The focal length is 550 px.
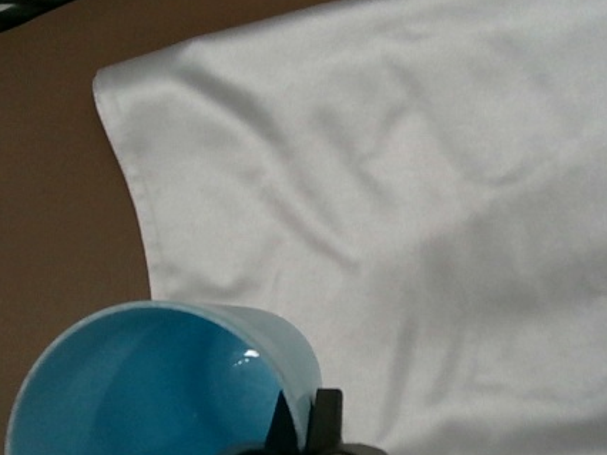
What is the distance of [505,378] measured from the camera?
34.5cm

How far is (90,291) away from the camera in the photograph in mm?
402

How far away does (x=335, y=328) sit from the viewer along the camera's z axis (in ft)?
1.20

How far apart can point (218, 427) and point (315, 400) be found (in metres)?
0.07

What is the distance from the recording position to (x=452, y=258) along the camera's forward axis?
35.6 centimetres

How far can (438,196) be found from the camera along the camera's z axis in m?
0.36

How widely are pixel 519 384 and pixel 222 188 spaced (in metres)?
0.23

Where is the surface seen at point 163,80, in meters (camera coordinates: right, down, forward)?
(-0.095, -0.100, 0.383)

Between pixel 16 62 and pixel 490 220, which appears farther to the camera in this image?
pixel 16 62

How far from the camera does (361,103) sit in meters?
0.37

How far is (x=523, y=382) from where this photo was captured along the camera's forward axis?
0.34 m

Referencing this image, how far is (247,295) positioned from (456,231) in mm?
147

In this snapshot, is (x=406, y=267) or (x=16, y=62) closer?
(x=406, y=267)

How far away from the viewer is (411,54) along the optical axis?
14.40 inches

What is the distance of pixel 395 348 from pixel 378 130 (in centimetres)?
14.5

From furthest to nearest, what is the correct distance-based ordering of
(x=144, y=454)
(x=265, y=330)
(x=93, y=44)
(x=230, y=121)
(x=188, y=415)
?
1. (x=93, y=44)
2. (x=230, y=121)
3. (x=188, y=415)
4. (x=144, y=454)
5. (x=265, y=330)

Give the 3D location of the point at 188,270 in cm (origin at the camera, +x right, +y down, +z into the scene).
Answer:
(-7.8, 2.9, 38.7)

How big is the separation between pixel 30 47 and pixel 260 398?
1.123 feet

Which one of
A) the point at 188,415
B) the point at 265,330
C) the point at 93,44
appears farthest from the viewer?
the point at 93,44

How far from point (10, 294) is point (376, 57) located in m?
0.31

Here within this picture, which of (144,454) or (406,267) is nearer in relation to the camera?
(144,454)

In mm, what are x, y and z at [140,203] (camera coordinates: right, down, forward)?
(-113, -17, 394)

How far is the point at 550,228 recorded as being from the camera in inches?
13.64
